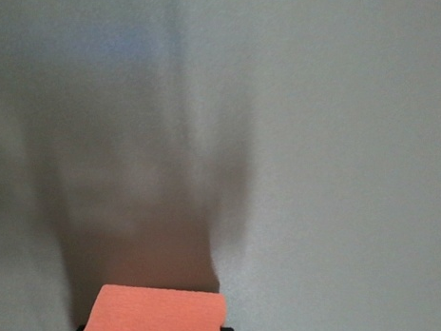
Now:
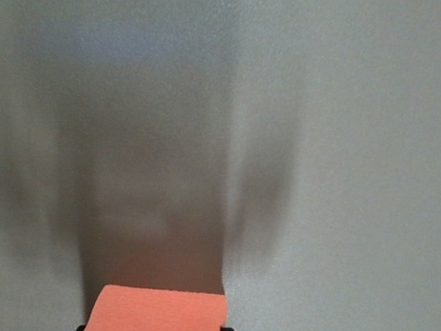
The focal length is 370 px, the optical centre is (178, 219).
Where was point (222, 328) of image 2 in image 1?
on the gripper
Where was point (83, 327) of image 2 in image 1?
on the gripper
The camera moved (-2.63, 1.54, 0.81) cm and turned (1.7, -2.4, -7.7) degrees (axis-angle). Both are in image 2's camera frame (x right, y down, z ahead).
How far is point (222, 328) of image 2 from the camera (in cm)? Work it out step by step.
Match in image 1: it moves with the camera, so can't triangulate
Estimated depth ≈ 15.5 cm
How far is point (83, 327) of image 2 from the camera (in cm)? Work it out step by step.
Match in image 1: it moves with the camera, so can't triangulate
Estimated depth ≈ 15.3 cm
